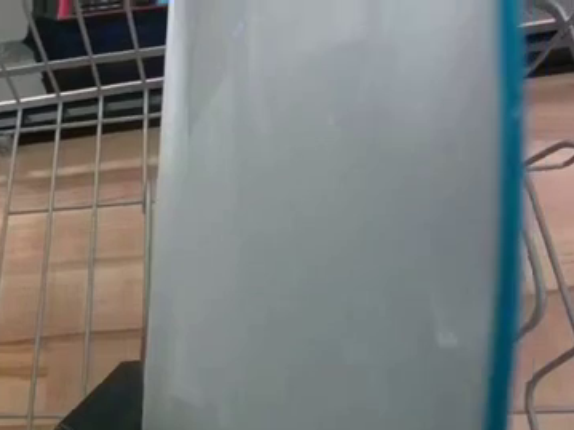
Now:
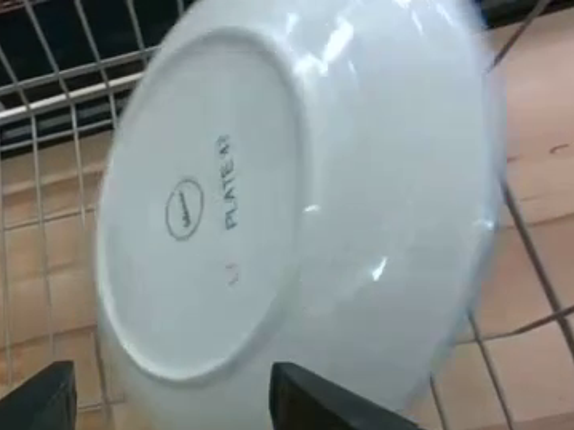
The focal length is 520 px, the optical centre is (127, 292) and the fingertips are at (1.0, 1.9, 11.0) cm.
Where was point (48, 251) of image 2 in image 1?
[97, 241]
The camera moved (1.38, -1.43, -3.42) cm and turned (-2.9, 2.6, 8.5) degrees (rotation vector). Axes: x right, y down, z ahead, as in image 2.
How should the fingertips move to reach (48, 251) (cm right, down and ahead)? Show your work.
Same point in image 1: (97, 241)
Lens distortion: small
Corrected for the turn = (97, 241) rotated by (2.9, -2.6, -8.5) degrees = (64, 221)
Disparity in y = 221 - 251 = -30 px
Pixels from centre = 221 - 292 = -71 px
Depth = (focal length * move down - pixels from centre * move ahead) / disparity = (520 * (-1.43) - (-71) * (-3.42)) / (-30) = (-743.6 - 242.82) / (-30) = -986.42 / (-30) = 32.9 cm
Right of the camera = (x - centre x) * depth / focal length = (48 - 127) * 32.9 / 520 = -5.0 cm
Down from the camera = (y - centre y) * depth / focal length = (251 - 292) * 32.9 / 520 = -2.6 cm
From the fingertips = (right, down, depth) - fingertips = (-5.0, -2.6, 32.9) - (1.0, 1.9, 11.0) = (-6.0, -4.5, 21.9) cm
Between the fingers? no
